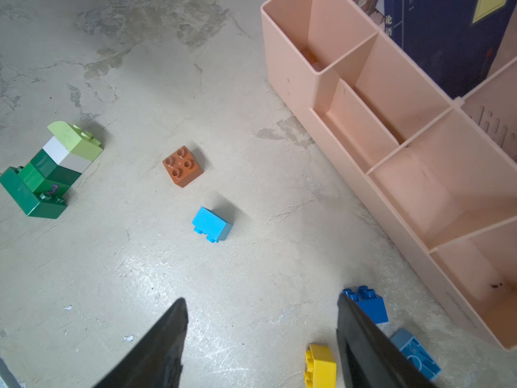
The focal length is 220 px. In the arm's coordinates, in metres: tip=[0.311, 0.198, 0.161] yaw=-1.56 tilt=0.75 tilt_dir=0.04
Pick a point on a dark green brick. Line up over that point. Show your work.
Dark green brick: at (56, 173)
Spot straight below the gripper: (267, 284)
Gap right in the image ≈ -0.243 m
Gap up in the image ≈ 0.110 m
Image right, in the arm's axes = (cos(yaw), sin(yaw)) = (cos(-1.56), sin(-1.56)) = (0.011, -1.000)
Image up, in the arm's axes = (-sin(yaw), cos(yaw)) = (1.000, 0.011)
Move = gap right × image right + gap up × image up = -0.243 × (0.011, -1.000) + 0.110 × (1.000, 0.011) = (0.107, 0.244) m
Target = tip + move = (0.311, 0.198) + (0.107, 0.244) = (0.418, 0.442) m
Length of the move = √(0.107² + 0.244²) = 0.266 m
Lined up before moving (within 0.02 m)? 0.266 ≥ 0.02, so no
